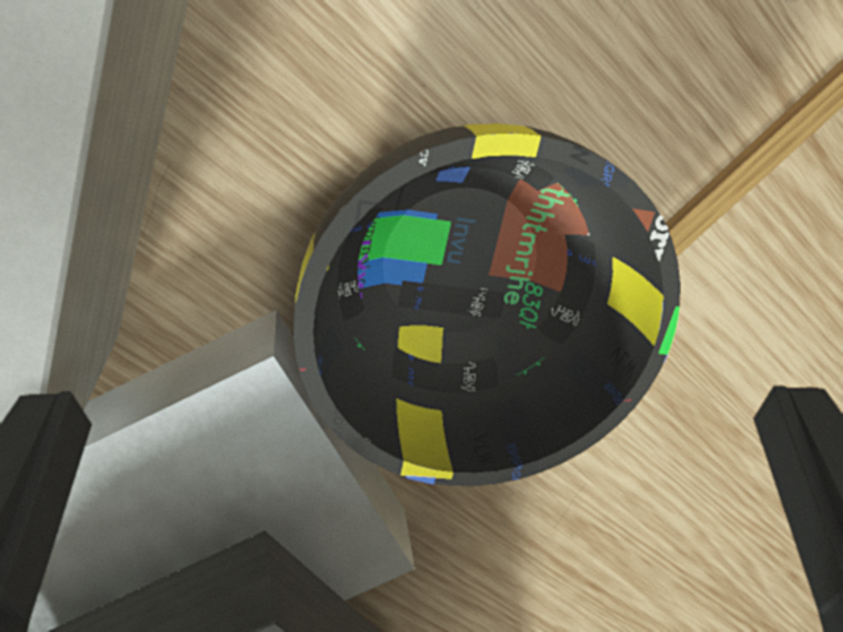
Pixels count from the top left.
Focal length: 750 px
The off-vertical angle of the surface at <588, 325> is 31 deg.
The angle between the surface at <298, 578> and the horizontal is 90 deg.
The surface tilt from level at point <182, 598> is 75 deg.
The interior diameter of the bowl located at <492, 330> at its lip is 9 centimeters.
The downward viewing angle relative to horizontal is 62 deg.
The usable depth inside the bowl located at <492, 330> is 4 centimeters.
